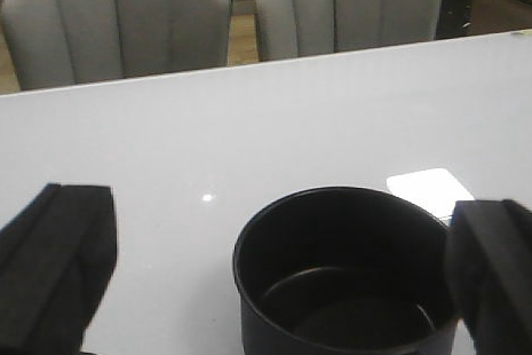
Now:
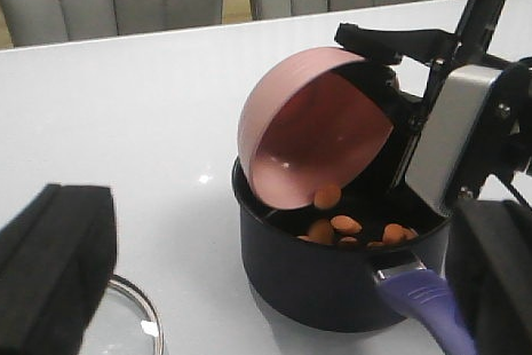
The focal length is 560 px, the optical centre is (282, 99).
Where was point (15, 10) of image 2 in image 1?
[21, 46]
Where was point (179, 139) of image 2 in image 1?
[181, 197]
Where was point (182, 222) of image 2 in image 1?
[182, 296]
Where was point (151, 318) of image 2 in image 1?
out of view
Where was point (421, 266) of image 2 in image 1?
out of view
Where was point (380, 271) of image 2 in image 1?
out of view
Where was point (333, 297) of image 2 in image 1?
out of view
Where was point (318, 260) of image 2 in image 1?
out of view
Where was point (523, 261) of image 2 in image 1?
on the gripper
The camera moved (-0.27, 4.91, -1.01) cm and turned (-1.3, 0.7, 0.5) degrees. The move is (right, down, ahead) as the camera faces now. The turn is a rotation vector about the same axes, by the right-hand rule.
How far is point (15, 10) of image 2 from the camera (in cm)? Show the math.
In image 1: (21, 46)
Lens distortion: small
With the camera's turn undone = (21, 46) rotated by (1.3, -0.7, -0.5) degrees = (11, 35)
Parallax in y = 35 - 10 = 25 px
Pixels from centre = 35 - 99 = -64 px
Depth = (focal length · move down - pixels from centre · move ahead) / parallax = (560 · 4.91 - (-64) · (-1.01)) / 25 = (2749.6 - 64.64) / 25 = 2684.96 / 25 = 107.4 cm
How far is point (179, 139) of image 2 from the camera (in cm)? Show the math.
In image 1: (181, 197)
Lens distortion: small
With the camera's turn undone = (181, 197) rotated by (1.3, -0.7, -0.5) degrees = (175, 185)
Parallax in y = 185 - 139 = 46 px
Pixels from centre = 185 - 99 = 86 px
Depth = (focal length · move down - pixels from centre · move ahead) / parallax = (560 · 4.91 - 86 · (-1.01)) / 46 = (2749.6 - (-86.86)) / 46 = 2836.46 / 46 = 61.7 cm
